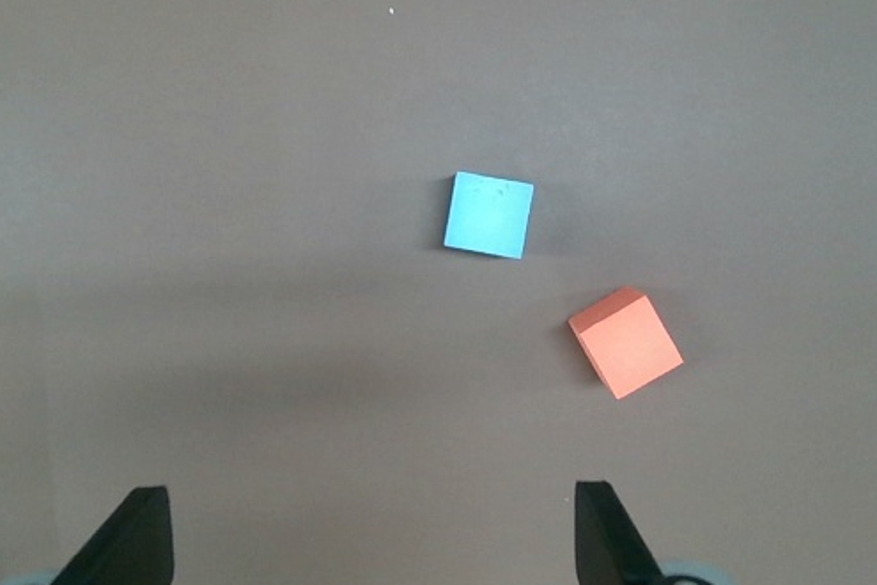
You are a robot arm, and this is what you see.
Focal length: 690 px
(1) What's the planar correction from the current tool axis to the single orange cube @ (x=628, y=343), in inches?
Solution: Right by 7.0 in, down by 2.4 in.
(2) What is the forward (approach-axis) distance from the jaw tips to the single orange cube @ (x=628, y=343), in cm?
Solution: 36.8 cm.
